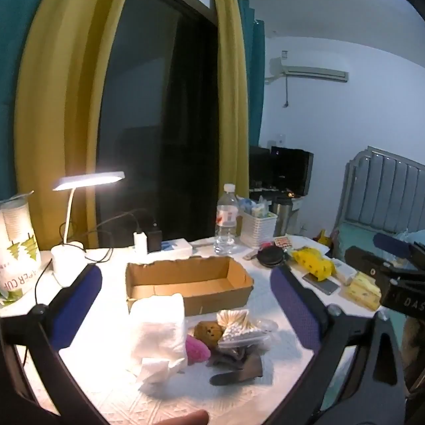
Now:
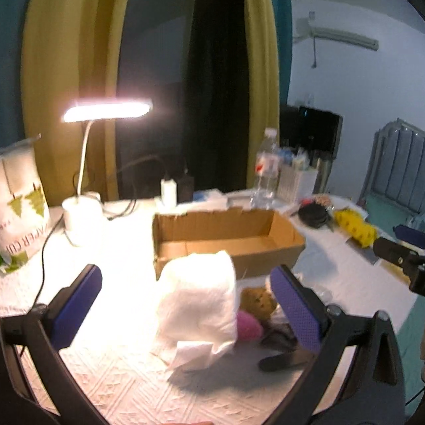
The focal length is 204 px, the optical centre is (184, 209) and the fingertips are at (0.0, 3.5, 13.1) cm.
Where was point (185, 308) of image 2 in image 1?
[148, 334]
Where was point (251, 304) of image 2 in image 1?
[203, 334]
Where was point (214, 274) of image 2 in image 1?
[169, 310]
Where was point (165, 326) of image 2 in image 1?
[134, 348]
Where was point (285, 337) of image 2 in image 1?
[233, 359]
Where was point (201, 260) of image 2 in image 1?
[160, 300]
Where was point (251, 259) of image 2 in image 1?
[207, 298]
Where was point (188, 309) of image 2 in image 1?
[150, 335]
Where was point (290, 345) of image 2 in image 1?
[237, 365]
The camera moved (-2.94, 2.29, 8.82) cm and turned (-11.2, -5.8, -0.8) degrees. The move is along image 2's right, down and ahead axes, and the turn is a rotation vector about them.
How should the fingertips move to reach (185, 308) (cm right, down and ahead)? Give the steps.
In image 1: (148, 334)
Lens distortion: too large to triangulate
Estimated depth ≈ 19.9 cm
Right of the camera ≈ 0.2 cm
Down from the camera ≈ 10.5 cm
From the fingertips = (right, down, depth) − fingertips = (0.2, 10.5, 19.9) − (0.0, 3.5, 13.1) = (0.2, 7.0, 6.8) cm
If I closed now, would that point be between the fingertips? no
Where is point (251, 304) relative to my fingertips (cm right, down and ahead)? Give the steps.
In image 1: (203, 334)
Lens distortion: too large to triangulate
Estimated depth ≈ 24.5 cm
Right of the camera ≈ 9.1 cm
Down from the camera ≈ 12.9 cm
From the fingertips = (right, down, depth) − fingertips = (9.1, 12.9, 24.5) − (0.0, 3.5, 13.1) = (9.1, 9.4, 11.4) cm
If I closed now, would that point be between the fingertips? no
